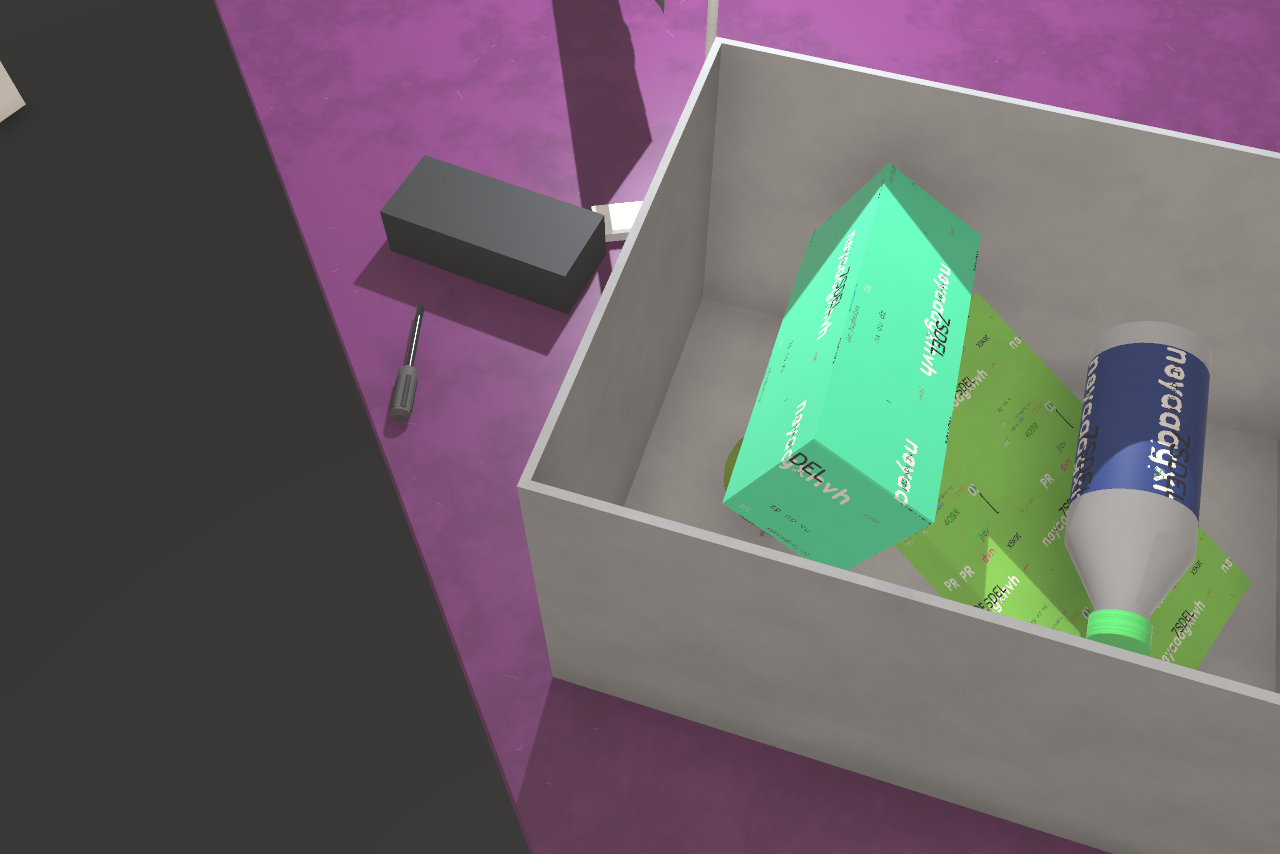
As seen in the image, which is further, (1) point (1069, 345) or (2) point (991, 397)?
(1) point (1069, 345)

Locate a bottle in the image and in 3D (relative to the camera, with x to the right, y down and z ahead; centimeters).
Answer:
(1138, 475), at (25.5, 2.5, 56.3)

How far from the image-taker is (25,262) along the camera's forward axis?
5.702 ft

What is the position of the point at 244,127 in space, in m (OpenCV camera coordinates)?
(-0.685, -0.518, 1.906)

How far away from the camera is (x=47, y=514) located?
149.2 cm

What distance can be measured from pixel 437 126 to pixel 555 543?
20.19 inches

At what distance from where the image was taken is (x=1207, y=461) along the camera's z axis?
71.1cm

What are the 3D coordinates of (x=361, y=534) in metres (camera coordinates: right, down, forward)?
(-0.373, 0.144, 1.476)

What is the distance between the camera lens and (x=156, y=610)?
1.416 m

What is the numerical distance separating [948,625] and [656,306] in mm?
264

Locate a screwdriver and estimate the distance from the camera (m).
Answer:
(407, 375), 0.734 m

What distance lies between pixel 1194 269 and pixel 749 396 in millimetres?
276

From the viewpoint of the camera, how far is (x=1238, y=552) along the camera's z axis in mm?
676

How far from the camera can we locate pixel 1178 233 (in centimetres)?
61.1

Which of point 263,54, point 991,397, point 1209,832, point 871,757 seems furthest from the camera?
point 263,54

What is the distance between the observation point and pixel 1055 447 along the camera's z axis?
63.3cm

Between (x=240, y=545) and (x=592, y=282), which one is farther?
(x=240, y=545)

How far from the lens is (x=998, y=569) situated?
1.909 feet

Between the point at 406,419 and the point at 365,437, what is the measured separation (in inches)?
34.02
